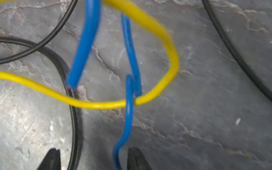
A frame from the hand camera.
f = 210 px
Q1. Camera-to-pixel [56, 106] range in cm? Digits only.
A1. 12.5

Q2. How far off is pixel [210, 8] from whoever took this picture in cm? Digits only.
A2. 12.6

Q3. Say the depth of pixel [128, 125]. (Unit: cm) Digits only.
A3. 12.4

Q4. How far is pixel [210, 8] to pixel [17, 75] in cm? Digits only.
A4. 12.1

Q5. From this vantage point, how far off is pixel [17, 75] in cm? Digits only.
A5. 12.3

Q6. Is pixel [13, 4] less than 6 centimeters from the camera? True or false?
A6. false

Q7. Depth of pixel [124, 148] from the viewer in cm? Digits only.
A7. 12.6

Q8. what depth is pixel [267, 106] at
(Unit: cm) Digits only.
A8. 12.7

